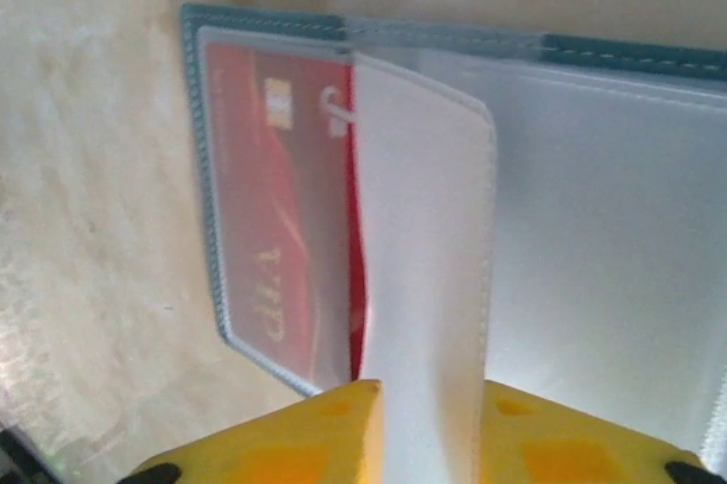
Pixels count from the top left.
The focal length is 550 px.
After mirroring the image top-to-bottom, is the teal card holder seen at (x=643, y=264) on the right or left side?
Right.
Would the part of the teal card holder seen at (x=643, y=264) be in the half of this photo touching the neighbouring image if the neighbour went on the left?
No.
